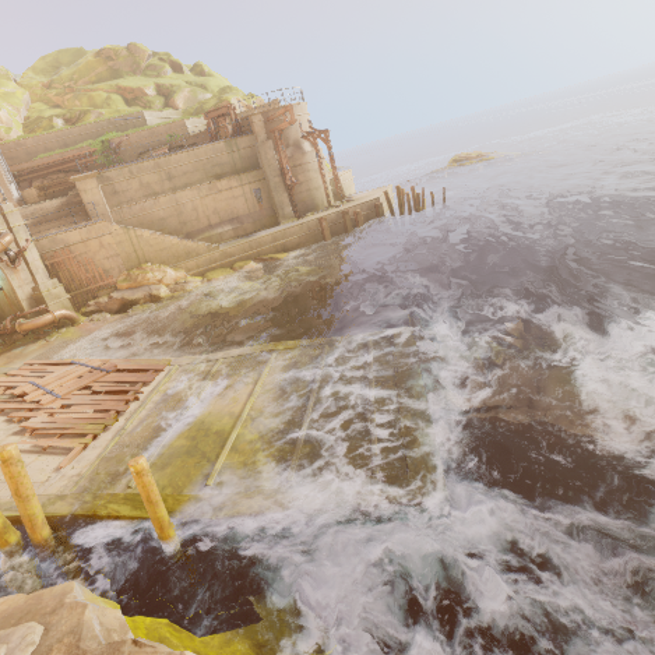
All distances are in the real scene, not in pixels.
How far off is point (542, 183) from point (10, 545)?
36.7 m

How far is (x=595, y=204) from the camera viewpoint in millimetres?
24750

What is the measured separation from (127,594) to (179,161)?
984 inches

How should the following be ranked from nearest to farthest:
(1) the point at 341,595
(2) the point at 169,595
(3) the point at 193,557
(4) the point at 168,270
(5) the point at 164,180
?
(1) the point at 341,595 < (2) the point at 169,595 < (3) the point at 193,557 < (4) the point at 168,270 < (5) the point at 164,180

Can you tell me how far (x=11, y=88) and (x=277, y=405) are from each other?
43326 millimetres

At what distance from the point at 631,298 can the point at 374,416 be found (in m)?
9.26

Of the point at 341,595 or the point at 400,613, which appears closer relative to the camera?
the point at 400,613

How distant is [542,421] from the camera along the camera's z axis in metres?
8.46

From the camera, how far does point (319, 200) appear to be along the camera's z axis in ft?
103

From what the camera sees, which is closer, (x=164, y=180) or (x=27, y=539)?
(x=27, y=539)

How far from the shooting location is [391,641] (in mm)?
5906

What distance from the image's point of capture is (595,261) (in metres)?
17.1

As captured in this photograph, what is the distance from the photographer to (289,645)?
538 centimetres

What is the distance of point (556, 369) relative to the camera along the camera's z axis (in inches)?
404

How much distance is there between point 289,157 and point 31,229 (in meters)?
16.2

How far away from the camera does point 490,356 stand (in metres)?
10.9

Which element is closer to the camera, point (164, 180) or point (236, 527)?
point (236, 527)

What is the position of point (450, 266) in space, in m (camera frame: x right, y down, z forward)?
(5.41, -2.74, 20.74)

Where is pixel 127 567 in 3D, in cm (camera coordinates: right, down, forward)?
(-371, 444, 786)

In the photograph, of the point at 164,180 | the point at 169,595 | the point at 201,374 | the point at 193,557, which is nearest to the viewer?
the point at 169,595

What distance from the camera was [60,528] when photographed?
808 centimetres

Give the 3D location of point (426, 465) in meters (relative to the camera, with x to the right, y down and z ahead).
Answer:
(1.65, 2.36, 7.75)

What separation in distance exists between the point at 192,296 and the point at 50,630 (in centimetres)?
2068
